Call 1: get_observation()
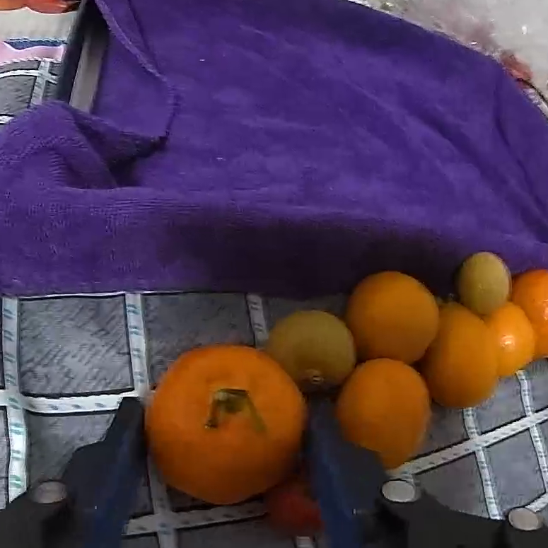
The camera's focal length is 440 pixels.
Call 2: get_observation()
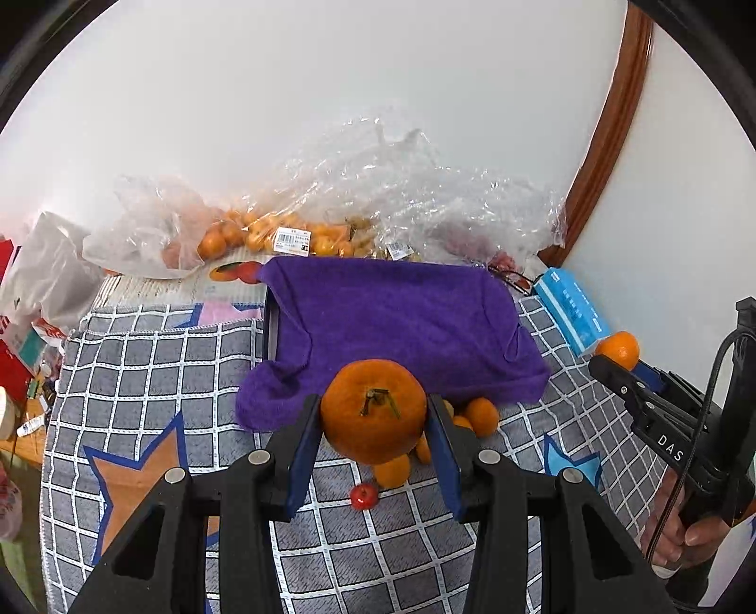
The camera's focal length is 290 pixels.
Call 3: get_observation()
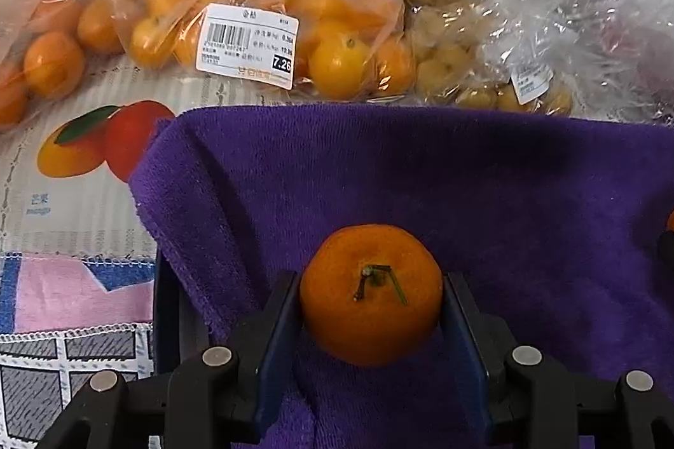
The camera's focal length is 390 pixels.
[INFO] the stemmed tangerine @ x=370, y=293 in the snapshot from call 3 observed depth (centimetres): 9.2
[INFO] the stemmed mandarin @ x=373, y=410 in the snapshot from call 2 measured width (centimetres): 3.8
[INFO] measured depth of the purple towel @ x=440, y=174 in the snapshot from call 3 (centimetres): 17.8
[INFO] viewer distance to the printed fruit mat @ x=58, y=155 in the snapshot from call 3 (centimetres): 15.4
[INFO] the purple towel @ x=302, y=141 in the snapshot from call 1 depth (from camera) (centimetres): 19.4
